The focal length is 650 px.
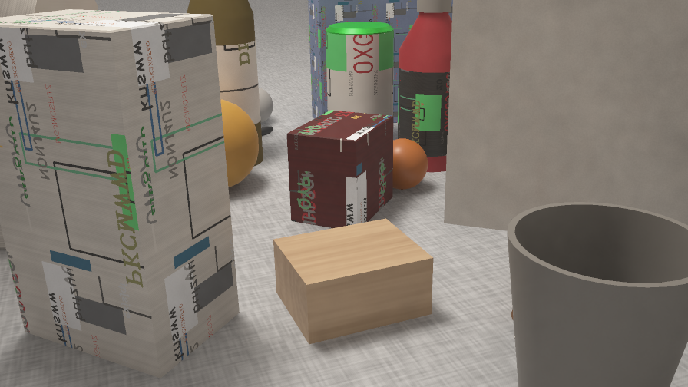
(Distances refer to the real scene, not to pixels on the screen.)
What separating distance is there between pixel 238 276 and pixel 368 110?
0.265 metres

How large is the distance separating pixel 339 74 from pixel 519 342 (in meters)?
0.397

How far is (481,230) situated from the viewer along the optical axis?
46.9 cm

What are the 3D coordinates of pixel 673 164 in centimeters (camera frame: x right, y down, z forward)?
(21.1, -1.8, 41.5)

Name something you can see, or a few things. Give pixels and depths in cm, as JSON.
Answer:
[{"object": "can", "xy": [360, 67], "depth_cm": 60.7}, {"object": "ball", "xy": [408, 163], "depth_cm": 52.4}, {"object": "box", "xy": [340, 168], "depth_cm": 45.7}, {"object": "block", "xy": [352, 279], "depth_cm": 33.6}]

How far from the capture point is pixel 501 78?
17.00 inches

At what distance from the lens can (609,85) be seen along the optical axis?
41.1 centimetres

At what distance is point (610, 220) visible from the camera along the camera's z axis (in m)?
0.287

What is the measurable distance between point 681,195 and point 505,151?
0.376ft

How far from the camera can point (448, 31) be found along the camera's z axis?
0.557 meters

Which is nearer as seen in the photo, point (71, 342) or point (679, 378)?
point (679, 378)

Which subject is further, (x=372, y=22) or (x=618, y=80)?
(x=372, y=22)

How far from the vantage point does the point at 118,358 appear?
324 millimetres

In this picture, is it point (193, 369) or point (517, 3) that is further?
point (517, 3)

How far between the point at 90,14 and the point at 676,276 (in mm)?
292

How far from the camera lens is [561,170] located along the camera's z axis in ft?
1.442

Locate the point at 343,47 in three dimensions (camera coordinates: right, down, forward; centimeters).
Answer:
(0.0, -13.7, 60.4)

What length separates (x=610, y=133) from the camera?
0.421m
